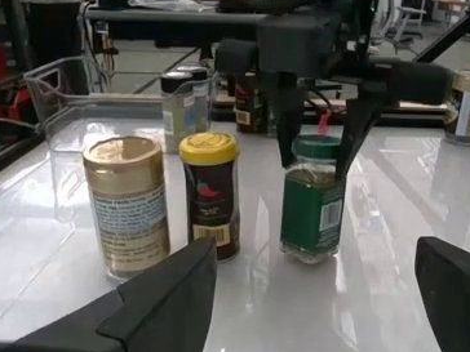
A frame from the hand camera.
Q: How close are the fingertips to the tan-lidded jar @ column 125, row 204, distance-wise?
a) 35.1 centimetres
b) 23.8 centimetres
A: b
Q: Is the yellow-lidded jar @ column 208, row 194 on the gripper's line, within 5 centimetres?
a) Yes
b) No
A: b
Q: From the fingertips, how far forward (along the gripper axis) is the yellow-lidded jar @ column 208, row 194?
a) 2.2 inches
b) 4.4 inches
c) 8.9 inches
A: c
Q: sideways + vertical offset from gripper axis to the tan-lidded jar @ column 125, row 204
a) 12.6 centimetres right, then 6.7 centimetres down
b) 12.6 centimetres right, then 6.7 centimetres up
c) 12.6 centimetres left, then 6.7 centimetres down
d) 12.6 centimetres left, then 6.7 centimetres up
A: c
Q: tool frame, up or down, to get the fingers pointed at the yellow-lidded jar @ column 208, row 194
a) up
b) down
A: b
